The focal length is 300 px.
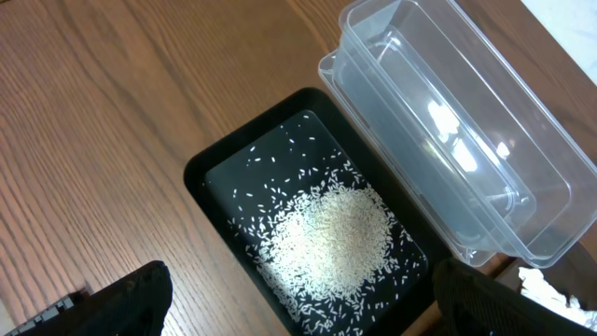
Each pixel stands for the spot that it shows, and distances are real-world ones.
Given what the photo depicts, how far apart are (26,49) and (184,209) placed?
263 millimetres

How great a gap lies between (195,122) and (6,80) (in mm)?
210

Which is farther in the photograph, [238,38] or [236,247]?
[238,38]

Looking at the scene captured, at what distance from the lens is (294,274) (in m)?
0.328

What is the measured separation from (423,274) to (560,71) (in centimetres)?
40.2

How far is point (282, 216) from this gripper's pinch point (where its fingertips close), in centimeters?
24.7

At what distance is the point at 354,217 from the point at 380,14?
0.238m

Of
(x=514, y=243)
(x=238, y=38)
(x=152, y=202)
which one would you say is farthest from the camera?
(x=238, y=38)

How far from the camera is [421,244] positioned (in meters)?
0.357

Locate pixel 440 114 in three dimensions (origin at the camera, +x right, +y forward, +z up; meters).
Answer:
(0.190, 0.411, 0.074)

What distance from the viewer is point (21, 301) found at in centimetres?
28.5

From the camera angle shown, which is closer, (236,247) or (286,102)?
(236,247)

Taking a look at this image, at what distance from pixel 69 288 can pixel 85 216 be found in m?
0.071

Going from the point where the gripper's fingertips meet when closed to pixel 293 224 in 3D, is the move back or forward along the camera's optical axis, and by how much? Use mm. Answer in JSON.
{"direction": "forward", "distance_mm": 245}

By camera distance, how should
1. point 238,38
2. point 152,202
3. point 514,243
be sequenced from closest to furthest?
point 514,243, point 152,202, point 238,38

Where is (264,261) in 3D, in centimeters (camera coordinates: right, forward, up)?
(-4.0, 32.7, -10.0)

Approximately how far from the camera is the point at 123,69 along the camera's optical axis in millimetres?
354

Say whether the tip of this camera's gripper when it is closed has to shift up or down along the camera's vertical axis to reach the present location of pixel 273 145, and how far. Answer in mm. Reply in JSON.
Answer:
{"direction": "up", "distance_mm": 62}

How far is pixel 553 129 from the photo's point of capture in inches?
12.80

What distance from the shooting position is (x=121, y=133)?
335mm

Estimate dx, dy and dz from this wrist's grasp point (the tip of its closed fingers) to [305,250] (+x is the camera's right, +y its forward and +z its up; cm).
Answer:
(0.6, 24.0, -5.7)

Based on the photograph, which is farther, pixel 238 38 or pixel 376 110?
pixel 238 38

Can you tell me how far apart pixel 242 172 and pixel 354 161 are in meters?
0.134

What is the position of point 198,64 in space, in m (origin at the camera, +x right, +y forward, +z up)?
(-0.126, 0.368, 0.127)

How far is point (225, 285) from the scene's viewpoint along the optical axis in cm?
31.3

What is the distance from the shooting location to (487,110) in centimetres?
38.0

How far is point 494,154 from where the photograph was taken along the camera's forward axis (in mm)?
402
